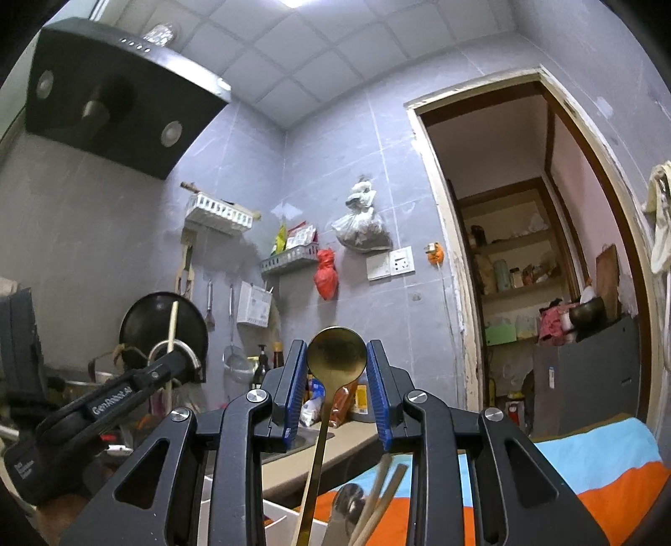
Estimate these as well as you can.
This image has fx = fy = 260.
How far away from the viewer does the doorway @ (524, 251) sit?
A) 1.7 meters
B) 1.0 meters
=> A
Depth estimate for the surface at (149, 300), please.
A) 0.2 meters
B) 0.3 meters
C) 0.6 meters
=> C
Which is closer: the surface at (194, 421), the gold spoon @ (336, 356)?
A) the gold spoon @ (336, 356)
B) the surface at (194, 421)
=> B
Has the surface at (508, 242) got more than 1 meter of space between it and the camera?
A) No
B) Yes
=> B
How far back from the lens is the surface at (484, 262)?
A) 0.9 meters
B) 1.8 meters
C) 0.5 meters
=> B
Please tell me the depth of the surface at (552, 283) as seen from the camera.
A) 2.2 meters
B) 1.0 meters
C) 1.5 meters
D) 0.6 meters
=> C
What's the camera's distance to the surface at (518, 351)?
A) 1.5 meters
B) 2.5 meters
=> A
